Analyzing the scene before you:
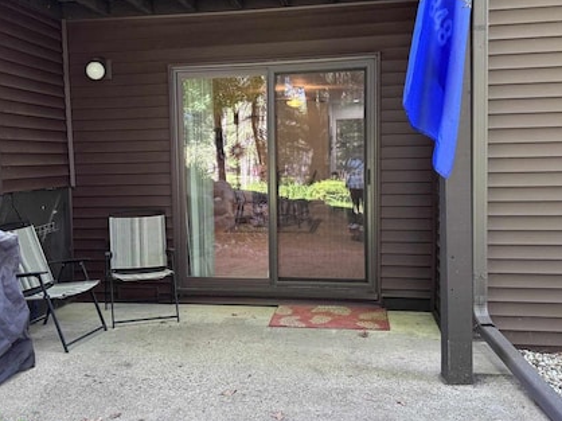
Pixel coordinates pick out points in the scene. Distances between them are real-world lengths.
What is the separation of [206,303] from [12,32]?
8.16ft

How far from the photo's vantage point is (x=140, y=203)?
4591 mm

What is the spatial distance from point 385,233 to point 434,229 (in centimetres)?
36

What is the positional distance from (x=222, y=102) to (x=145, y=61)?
0.71 m

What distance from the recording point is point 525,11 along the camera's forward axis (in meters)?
3.55

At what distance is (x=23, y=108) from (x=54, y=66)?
0.67 meters

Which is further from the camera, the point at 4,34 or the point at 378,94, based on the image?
the point at 378,94

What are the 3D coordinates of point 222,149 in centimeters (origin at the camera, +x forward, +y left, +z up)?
(459, 48, 50)

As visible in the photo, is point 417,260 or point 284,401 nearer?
point 284,401

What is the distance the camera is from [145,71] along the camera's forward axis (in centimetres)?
447

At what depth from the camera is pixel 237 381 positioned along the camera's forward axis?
9.66 feet

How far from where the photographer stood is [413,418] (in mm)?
2537

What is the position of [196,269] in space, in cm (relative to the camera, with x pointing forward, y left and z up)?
(466, 70, -49)

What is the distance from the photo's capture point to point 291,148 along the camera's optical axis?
4492 mm

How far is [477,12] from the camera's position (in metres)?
2.89

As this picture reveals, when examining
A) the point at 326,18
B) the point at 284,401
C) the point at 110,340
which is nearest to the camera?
the point at 284,401

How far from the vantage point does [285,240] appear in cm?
458

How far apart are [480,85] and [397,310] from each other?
1.79 m

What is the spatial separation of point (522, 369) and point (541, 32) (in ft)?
6.63

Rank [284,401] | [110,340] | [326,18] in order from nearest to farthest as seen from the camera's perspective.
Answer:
[284,401], [110,340], [326,18]

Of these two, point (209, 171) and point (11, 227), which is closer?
point (11, 227)

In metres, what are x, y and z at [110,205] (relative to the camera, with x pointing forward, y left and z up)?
(4.61, 1.42, 0.04)

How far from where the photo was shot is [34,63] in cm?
399
